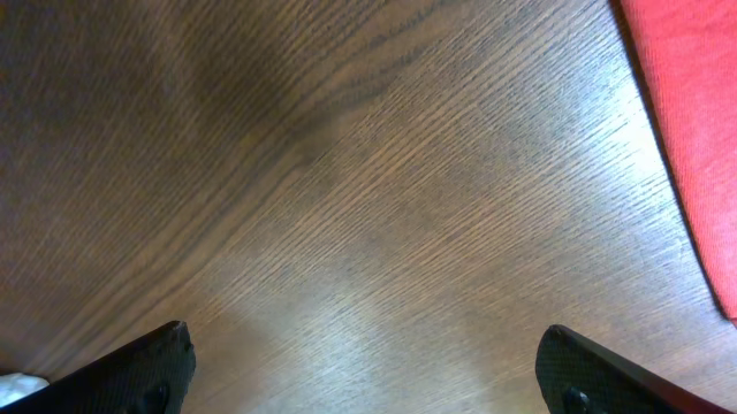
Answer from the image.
The up/down offset of the cloth seen at 684,29 from the tool axis, in the gripper frame, is 2.9 inches up.
The approach depth from the fingertips to the cloth seen at 684,29 is about 2.6 inches.
Aligning the TCP with the cloth seen at 684,29 requires a shift to the right.
